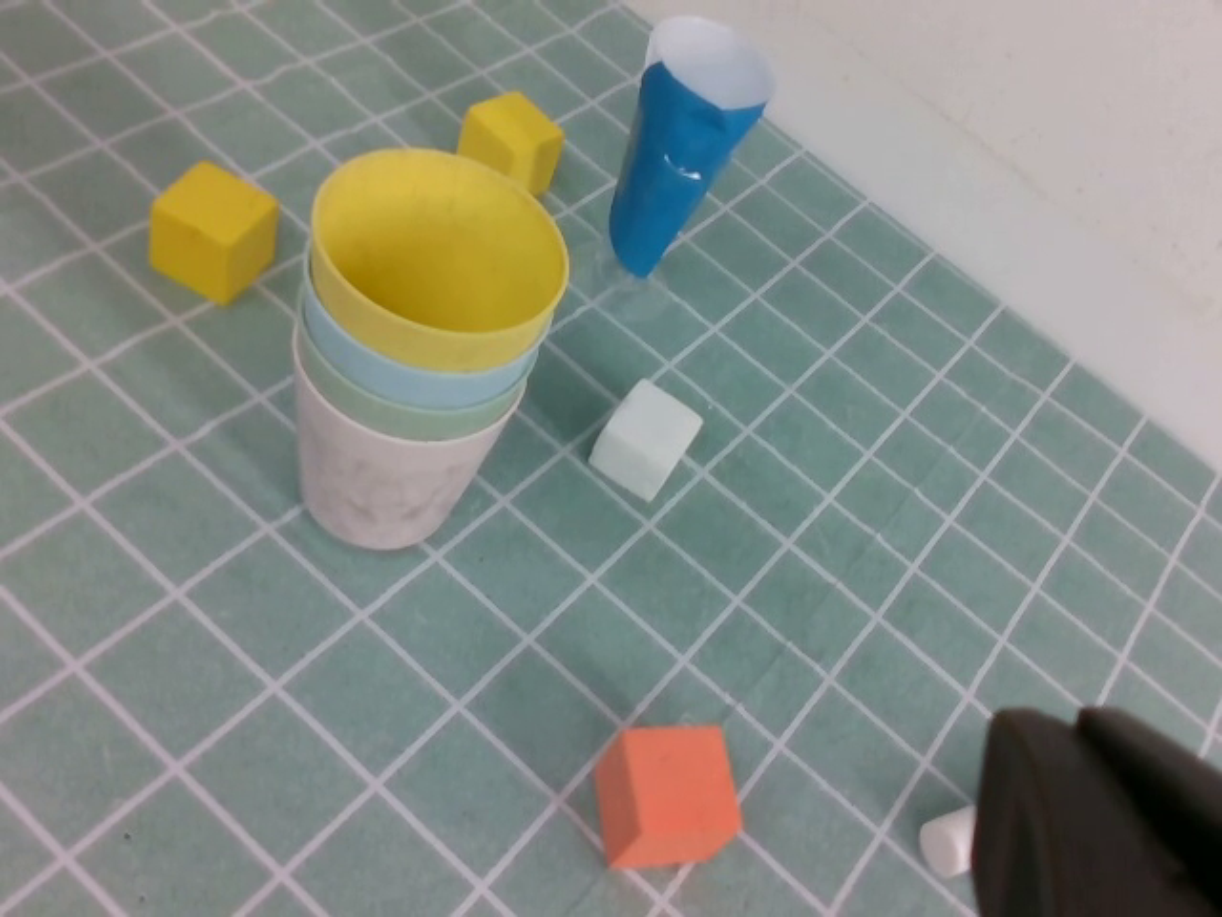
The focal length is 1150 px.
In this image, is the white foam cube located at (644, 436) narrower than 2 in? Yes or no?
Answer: Yes
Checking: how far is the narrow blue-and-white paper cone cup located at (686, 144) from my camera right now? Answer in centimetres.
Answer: About 49.5 cm from the camera.
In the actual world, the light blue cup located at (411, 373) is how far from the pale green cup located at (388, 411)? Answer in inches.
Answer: Somewhere around 0.9 in.
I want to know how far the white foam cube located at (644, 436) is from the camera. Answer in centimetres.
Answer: 48.6 cm from the camera.
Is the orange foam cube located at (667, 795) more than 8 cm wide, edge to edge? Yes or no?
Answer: No
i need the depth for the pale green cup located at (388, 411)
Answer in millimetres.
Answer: It's about 367 mm away.
